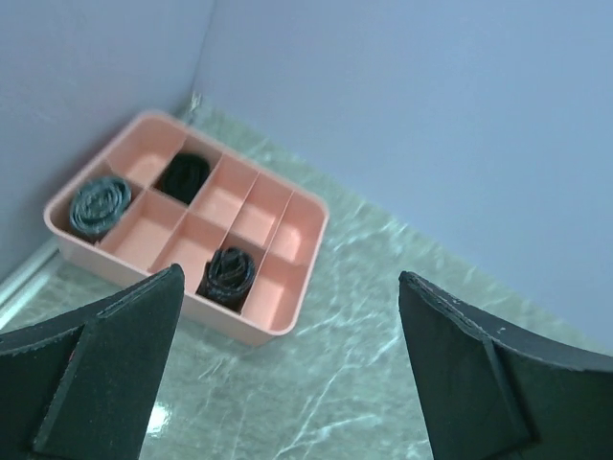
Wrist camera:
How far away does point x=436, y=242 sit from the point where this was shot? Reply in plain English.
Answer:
Depth: 31 inches.
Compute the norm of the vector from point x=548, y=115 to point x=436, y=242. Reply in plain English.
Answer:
Estimated: 13 inches.
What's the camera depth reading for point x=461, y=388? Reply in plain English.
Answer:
Close to 4 inches.
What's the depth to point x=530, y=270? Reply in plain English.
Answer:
It's 30 inches away.
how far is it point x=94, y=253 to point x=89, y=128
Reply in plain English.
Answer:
I get 6 inches.
